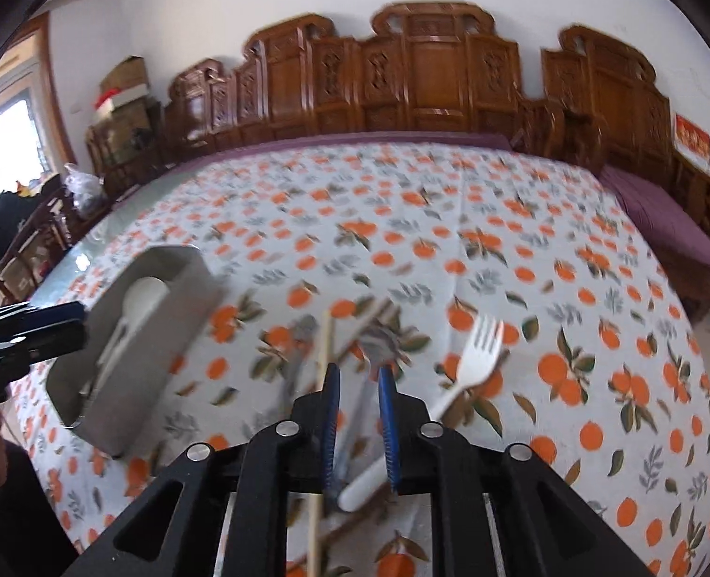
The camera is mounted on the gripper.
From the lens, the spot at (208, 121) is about 137.2 centimetres away.
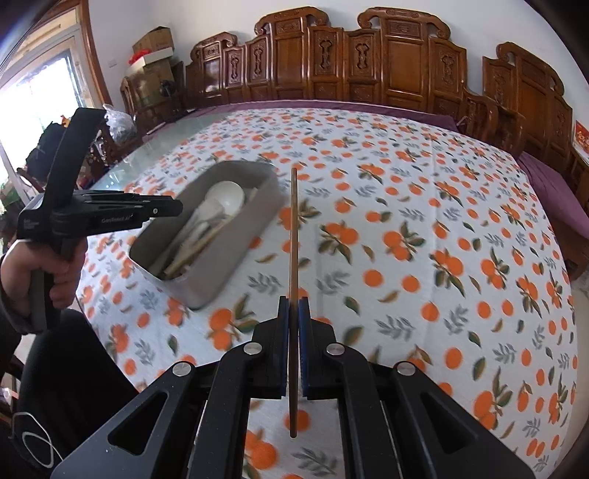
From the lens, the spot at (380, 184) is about 32.6 centimetres away.
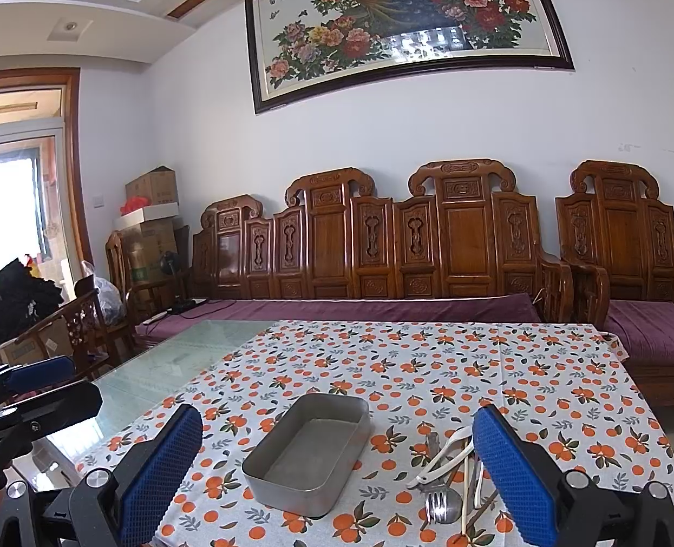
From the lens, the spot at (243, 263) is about 202.5 centimetres away.
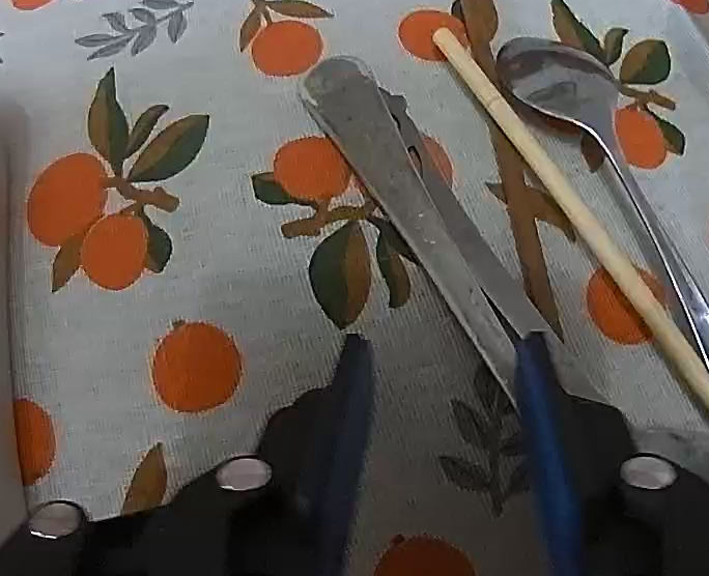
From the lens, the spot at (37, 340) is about 14.3 centimetres away.
